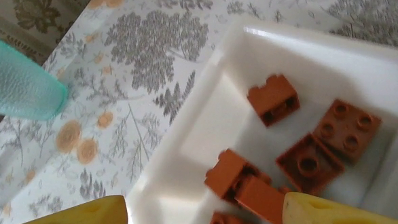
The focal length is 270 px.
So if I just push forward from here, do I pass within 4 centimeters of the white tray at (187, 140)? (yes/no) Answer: Yes.
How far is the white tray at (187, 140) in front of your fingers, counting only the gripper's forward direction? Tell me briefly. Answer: I'd say 7.1 centimeters.
